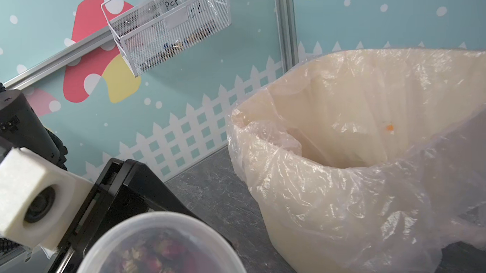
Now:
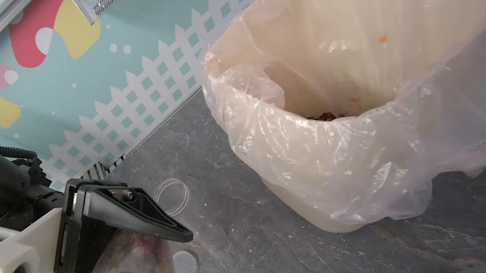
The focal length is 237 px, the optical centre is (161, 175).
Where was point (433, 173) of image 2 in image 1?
[442, 235]
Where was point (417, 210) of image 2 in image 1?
[428, 268]
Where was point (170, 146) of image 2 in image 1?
[183, 196]
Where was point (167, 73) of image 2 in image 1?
[190, 132]
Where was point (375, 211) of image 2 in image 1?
[386, 261]
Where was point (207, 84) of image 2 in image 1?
[232, 133]
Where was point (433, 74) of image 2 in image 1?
[434, 142]
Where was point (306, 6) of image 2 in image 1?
[322, 91]
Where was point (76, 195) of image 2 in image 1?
moved
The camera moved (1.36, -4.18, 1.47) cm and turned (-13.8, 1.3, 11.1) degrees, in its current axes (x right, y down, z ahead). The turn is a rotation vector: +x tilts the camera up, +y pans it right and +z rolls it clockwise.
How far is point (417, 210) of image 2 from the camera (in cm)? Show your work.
In image 1: (428, 268)
Lens distortion: small, but non-square pixels can throw off triangulation
Depth ~ 16.9 cm
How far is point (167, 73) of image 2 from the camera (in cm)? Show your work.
In image 1: (190, 132)
Lens distortion: small, but non-square pixels can throw off triangulation
Depth ~ 72.1 cm
